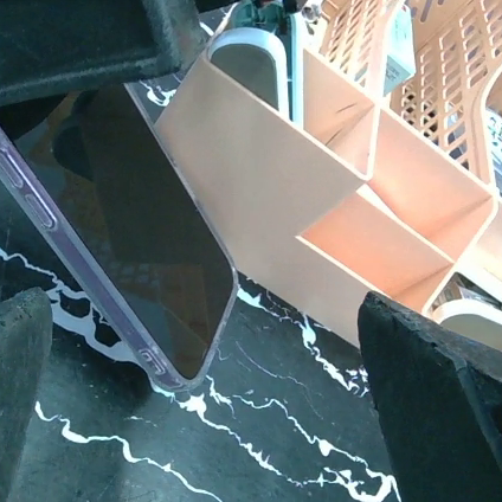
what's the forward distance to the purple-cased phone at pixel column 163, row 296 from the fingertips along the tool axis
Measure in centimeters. Roughly 1.8 cm ahead of the tips.
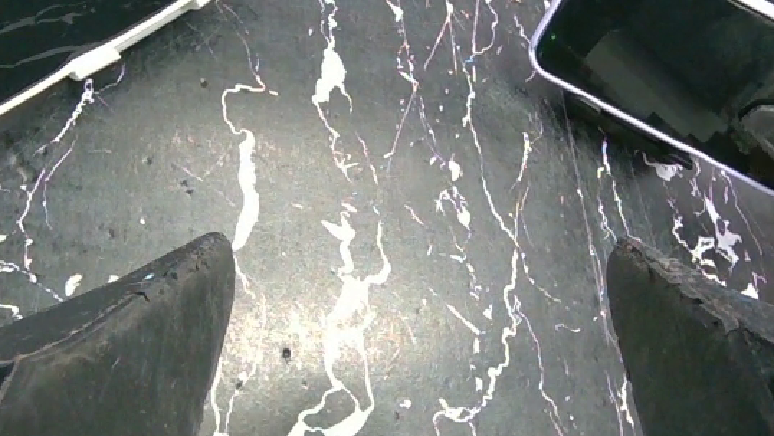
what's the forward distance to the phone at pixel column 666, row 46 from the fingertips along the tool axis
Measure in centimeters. Roughly 14.1 cm ahead of the tips.
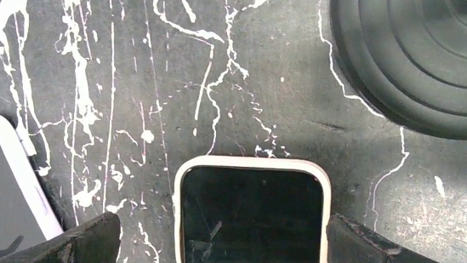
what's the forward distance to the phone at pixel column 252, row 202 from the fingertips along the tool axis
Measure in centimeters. Roughly 2.3 cm ahead of the tips.
